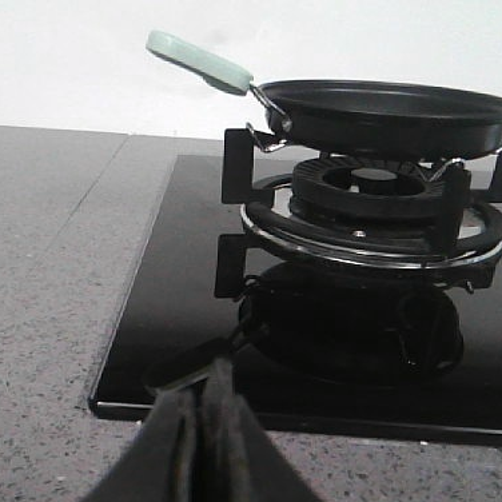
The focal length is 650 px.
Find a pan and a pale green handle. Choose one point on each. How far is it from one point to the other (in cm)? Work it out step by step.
Pan: pixel (389, 130), depth: about 35.1 cm
Pale green handle: pixel (220, 72), depth: about 36.7 cm
Gap across the image: about 9.7 cm
Depth gap = 36.7 - 35.1 = 1.6 cm
Distance = sqrt(gap across the image^2 + depth gap^2) = sqrt(9.7^2 + 1.6^2) = 9.8 cm
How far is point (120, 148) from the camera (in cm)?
65.0
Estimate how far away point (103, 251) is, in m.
0.40
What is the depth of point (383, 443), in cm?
24.4
